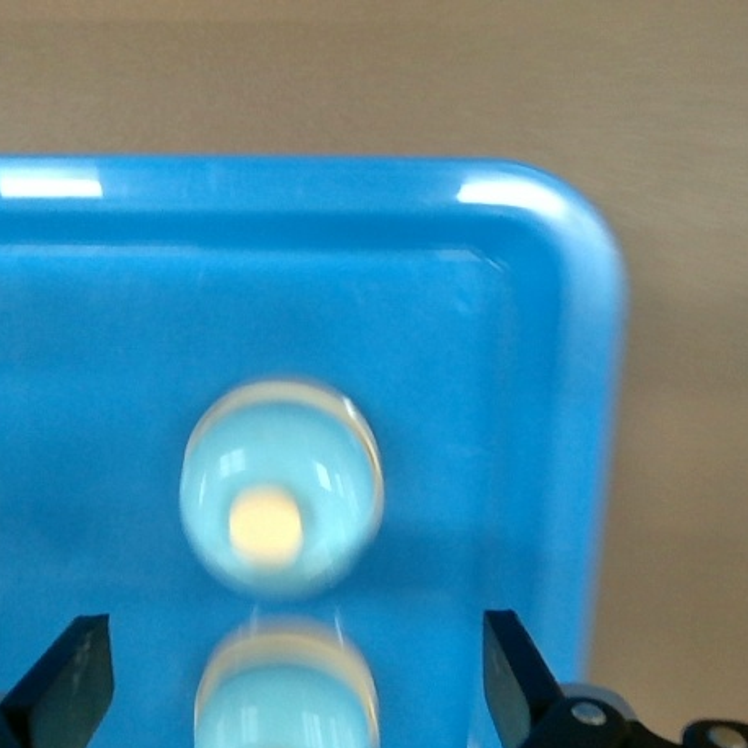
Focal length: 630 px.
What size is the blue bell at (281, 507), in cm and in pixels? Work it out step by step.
Real size ≈ 6.5 cm
Opposite edges: (281, 381), (281, 596)
Size in the image = 596 − 381 = 215 px
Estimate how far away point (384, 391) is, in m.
0.20
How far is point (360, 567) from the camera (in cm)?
21.5
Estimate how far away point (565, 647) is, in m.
0.18
